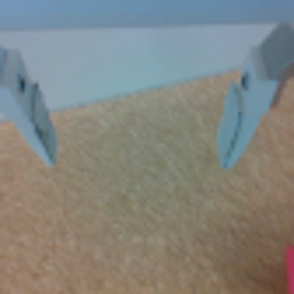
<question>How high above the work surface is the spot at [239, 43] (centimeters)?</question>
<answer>2.2</answer>
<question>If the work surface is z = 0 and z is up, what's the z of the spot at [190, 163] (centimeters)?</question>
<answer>0.0</answer>
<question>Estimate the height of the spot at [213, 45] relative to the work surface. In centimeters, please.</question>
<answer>2.6</answer>
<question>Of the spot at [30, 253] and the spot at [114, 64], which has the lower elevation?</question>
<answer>spot at [30, 253]</answer>
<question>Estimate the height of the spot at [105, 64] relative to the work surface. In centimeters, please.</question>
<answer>3.3</answer>
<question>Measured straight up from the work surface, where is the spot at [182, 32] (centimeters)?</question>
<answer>4.7</answer>
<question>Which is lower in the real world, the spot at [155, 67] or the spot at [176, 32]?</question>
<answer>spot at [155, 67]</answer>
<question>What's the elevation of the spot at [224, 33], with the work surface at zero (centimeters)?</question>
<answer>3.5</answer>
